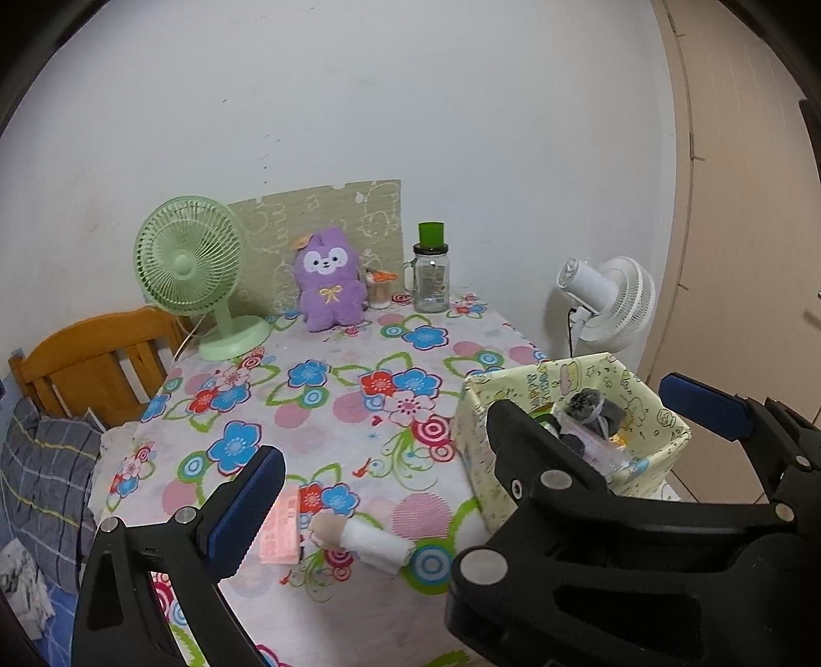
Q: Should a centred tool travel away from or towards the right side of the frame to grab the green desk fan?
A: away from
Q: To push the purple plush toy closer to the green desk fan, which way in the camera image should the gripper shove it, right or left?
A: left
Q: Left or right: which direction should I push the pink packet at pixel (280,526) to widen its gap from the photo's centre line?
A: left
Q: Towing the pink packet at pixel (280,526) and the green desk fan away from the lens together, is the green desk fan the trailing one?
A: no
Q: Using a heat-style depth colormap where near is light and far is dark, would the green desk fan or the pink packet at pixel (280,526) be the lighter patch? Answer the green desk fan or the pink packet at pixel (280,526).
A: the pink packet
